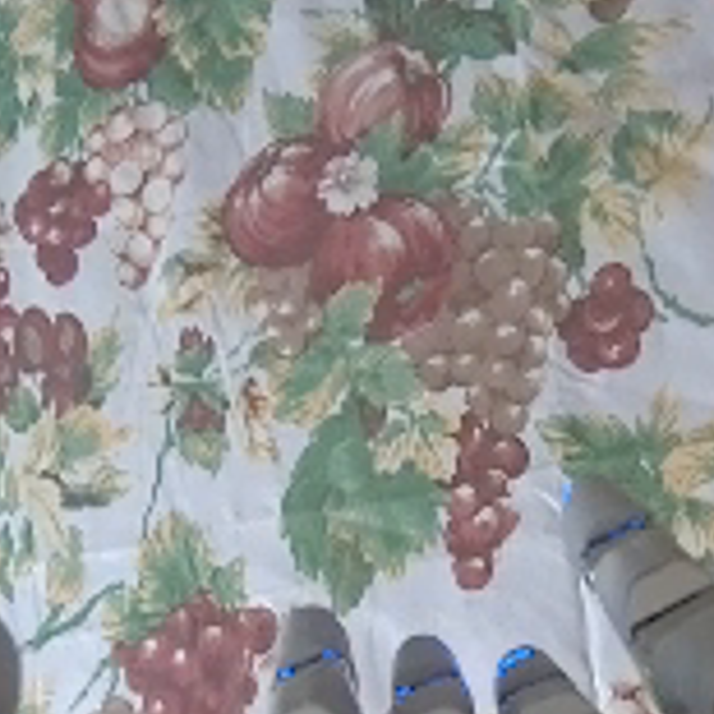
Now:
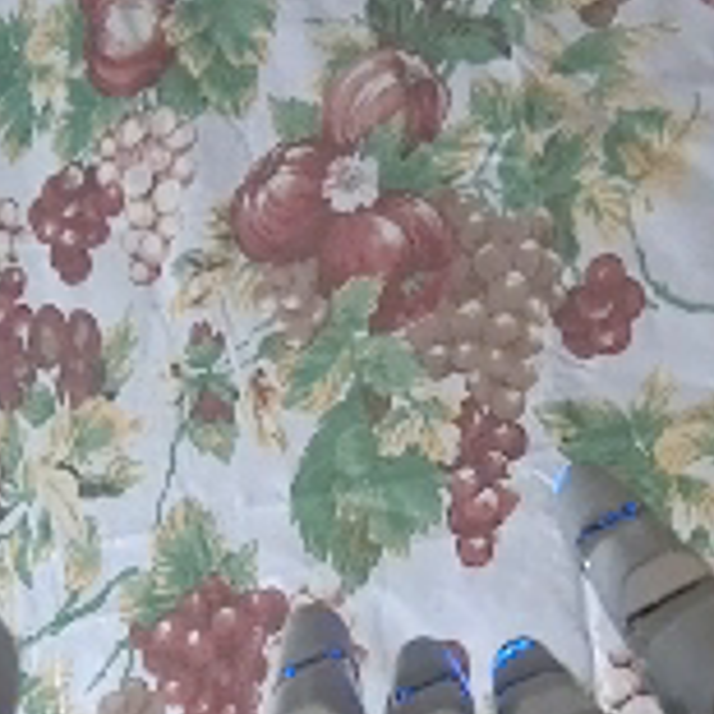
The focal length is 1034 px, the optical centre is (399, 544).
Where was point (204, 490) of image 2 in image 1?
[192, 503]
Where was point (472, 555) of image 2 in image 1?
[470, 576]
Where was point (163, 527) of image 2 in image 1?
[149, 541]
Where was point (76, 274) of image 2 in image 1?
[61, 274]
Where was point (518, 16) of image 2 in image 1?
[524, 10]
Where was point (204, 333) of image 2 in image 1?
[194, 339]
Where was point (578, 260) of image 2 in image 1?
[584, 268]
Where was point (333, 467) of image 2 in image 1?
[326, 482]
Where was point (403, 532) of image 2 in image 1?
[397, 551]
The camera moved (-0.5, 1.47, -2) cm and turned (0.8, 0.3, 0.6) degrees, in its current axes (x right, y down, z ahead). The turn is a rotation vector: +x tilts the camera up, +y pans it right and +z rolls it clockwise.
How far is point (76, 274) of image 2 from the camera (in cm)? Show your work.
Same point in image 1: (61, 274)
Lens distortion: small, but non-square pixels can throw off triangulation
Estimated depth ≈ 56.0 cm
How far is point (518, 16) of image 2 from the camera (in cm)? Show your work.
Same point in image 1: (524, 10)
Lens distortion: small, but non-square pixels can throw off triangulation
Estimated depth ≈ 51.3 cm
